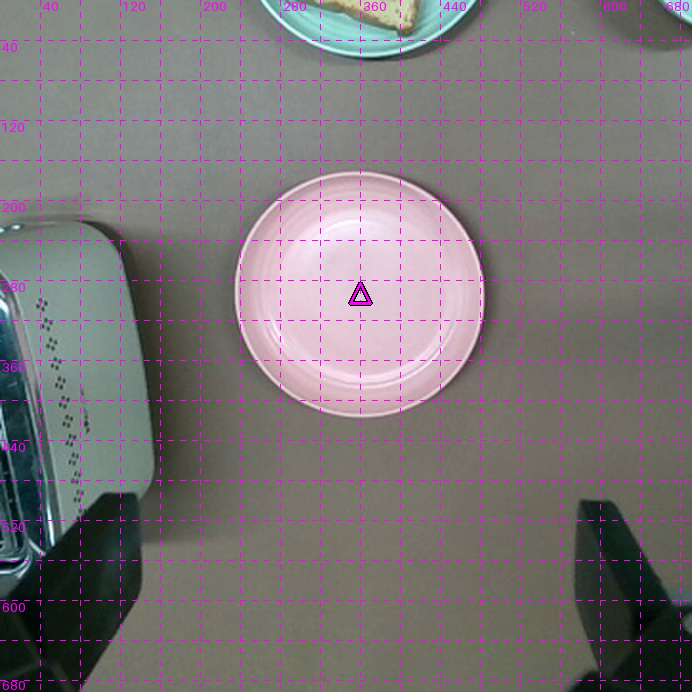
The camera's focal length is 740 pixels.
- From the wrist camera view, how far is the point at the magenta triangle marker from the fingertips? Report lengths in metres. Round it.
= 0.44
